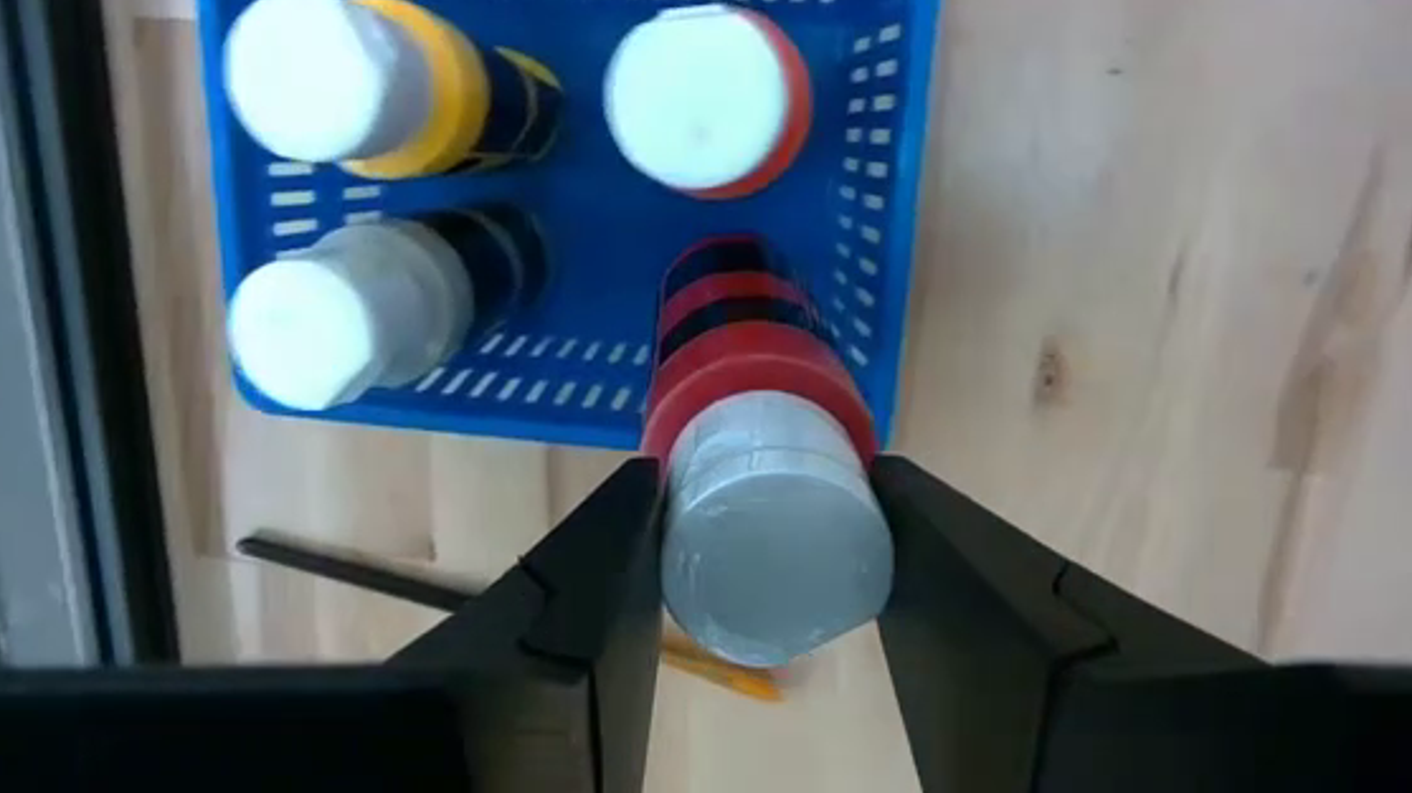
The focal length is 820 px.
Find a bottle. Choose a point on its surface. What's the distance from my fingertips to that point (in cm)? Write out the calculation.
Where the fingertips would meet: pixel (770, 491), depth ≈ 11.0 cm
Bottle: pixel (363, 87), depth ≈ 12.6 cm
Ahead = object depth − fingertip depth = 12.6 − 11.0 = 1.6 cm
Right of the fingertips ≈ -6.1 cm
Down from the fingertips ≈ -5.9 cm
Total distance = √(ahead² + right² + down²) = √(1.6² + (-6.1)² + (-5.9)²) = 8.6 cm
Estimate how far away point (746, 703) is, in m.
0.261
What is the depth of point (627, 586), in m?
0.071
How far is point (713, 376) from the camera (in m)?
0.109
